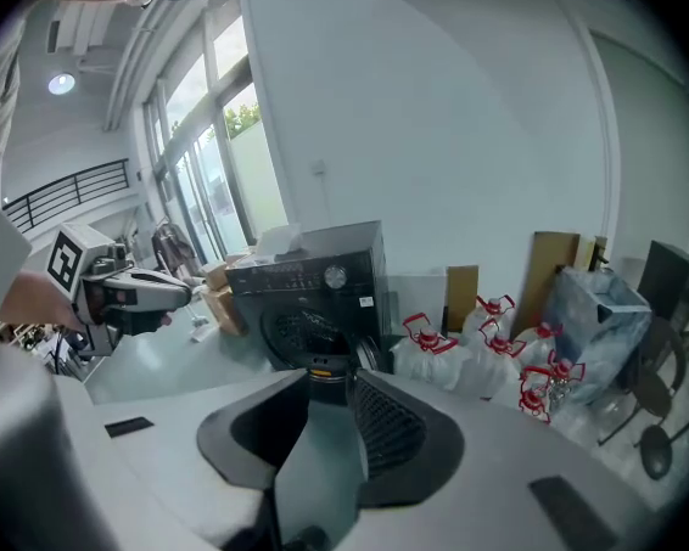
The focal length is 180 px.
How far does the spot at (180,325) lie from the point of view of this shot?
It's roughly 1.947 m from the lens.
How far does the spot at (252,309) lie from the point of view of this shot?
It's roughly 0.698 m from the lens.
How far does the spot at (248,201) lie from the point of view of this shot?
It's roughly 1.936 m from the lens.
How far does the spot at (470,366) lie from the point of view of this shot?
It's roughly 0.656 m from the lens.
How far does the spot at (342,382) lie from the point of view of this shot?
It's roughly 0.760 m from the lens.
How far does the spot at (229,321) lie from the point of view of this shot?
It's roughly 1.521 m from the lens.
